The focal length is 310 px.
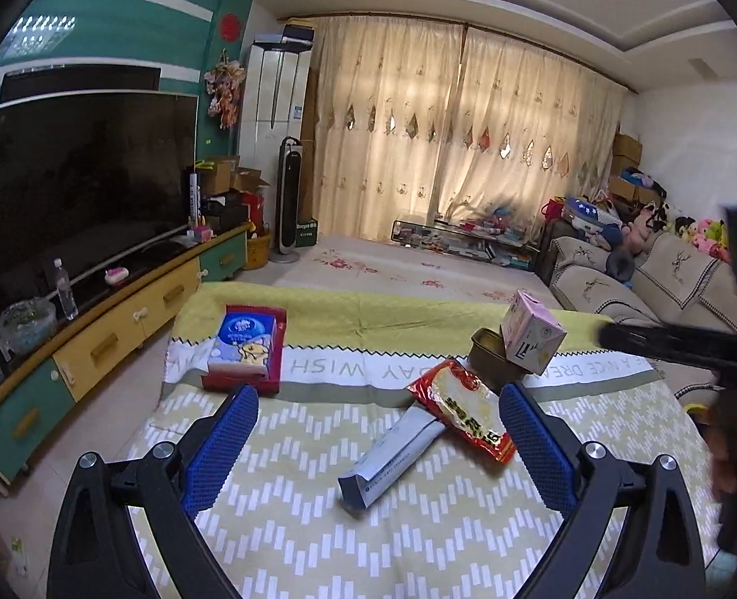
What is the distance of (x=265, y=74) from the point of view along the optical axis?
1794 millimetres

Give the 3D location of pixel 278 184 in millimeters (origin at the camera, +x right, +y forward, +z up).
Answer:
(-679, 2126, 873)

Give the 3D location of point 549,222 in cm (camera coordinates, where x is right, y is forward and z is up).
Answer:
(152.3, 219.0, 65.9)

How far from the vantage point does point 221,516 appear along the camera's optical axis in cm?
13.5

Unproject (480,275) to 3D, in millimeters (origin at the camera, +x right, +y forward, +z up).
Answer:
(797, 2074, 172)

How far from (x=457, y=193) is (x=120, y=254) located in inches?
104.58

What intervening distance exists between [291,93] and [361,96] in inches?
25.52

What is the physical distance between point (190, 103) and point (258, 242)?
3.666ft

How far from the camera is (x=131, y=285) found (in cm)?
102.6

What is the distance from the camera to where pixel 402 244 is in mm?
2525

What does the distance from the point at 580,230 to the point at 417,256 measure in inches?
51.57

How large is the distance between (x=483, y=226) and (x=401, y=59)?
1.703m

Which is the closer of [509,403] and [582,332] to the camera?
[509,403]

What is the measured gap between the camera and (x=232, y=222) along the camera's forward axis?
71.27 inches

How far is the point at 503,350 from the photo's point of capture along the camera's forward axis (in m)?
0.271

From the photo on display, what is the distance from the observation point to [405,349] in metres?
0.310

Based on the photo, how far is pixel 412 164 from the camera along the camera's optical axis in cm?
257.4

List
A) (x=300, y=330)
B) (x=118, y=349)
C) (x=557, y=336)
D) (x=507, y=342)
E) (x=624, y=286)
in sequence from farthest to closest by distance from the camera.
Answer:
1. (x=624, y=286)
2. (x=118, y=349)
3. (x=300, y=330)
4. (x=507, y=342)
5. (x=557, y=336)

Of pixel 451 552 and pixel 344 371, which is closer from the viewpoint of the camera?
pixel 451 552

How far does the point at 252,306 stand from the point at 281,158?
2.065m

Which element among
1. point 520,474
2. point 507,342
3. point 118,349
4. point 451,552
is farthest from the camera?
point 118,349

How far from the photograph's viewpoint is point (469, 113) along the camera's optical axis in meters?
2.228

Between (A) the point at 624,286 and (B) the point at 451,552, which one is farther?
(A) the point at 624,286
